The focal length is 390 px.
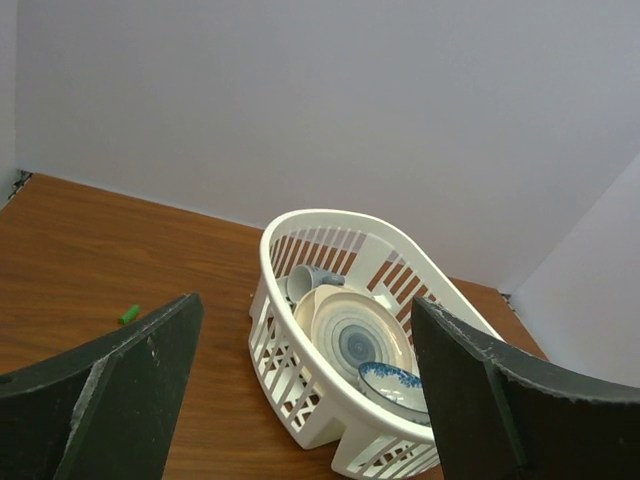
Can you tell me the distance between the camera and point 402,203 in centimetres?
86.9

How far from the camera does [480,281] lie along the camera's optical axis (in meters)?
1.065

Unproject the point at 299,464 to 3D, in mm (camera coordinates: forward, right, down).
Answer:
(464, -32, 265)

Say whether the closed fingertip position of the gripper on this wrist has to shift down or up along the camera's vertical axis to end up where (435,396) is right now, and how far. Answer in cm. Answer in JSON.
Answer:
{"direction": "down", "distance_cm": 2.3}

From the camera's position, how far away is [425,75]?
70.8cm

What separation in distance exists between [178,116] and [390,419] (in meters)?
0.592

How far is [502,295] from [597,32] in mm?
673

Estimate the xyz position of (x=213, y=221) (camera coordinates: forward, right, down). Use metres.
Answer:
(0.786, -0.228, -0.044)

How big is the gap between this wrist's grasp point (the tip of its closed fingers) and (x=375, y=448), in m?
0.347

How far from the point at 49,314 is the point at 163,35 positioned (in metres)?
0.441

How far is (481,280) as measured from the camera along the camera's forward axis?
106.3 centimetres

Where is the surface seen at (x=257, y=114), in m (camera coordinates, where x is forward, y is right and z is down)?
(0.700, -0.124, -0.232)

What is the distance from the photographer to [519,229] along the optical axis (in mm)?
974

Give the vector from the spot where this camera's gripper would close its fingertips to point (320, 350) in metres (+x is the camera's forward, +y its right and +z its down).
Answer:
(0.413, 0.000, 0.130)

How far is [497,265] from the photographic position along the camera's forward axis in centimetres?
103.7

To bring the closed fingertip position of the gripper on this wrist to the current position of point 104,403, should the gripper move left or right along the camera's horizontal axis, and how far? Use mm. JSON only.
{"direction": "left", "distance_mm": 39}

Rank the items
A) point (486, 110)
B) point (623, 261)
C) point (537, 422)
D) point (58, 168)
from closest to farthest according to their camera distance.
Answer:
point (537, 422) → point (58, 168) → point (486, 110) → point (623, 261)

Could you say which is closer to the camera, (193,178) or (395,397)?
(395,397)

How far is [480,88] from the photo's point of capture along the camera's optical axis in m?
0.740

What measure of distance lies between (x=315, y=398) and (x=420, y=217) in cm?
50.9

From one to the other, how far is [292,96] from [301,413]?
1.702 feet

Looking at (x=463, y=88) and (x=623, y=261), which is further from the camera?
(x=623, y=261)

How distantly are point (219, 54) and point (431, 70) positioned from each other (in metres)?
0.373

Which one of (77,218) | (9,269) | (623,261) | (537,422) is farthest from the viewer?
(623,261)

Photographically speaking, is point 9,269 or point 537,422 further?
point 9,269

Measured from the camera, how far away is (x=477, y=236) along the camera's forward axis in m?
0.965

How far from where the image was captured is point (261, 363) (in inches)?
21.55
